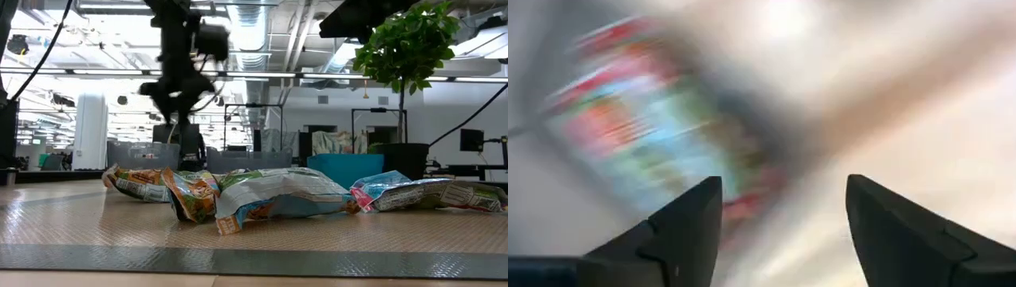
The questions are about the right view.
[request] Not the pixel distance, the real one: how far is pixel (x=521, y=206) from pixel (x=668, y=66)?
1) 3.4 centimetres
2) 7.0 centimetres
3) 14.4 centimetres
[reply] 3
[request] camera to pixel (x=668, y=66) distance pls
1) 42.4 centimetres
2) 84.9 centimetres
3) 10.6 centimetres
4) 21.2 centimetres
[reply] 4
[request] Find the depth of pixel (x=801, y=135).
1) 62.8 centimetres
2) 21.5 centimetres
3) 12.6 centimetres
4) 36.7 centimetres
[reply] 2
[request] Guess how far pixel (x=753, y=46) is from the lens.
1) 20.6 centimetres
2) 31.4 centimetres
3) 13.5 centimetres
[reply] 1
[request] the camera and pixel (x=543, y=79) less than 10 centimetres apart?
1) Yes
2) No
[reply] 2
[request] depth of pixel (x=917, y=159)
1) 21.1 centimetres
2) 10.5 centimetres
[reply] 1
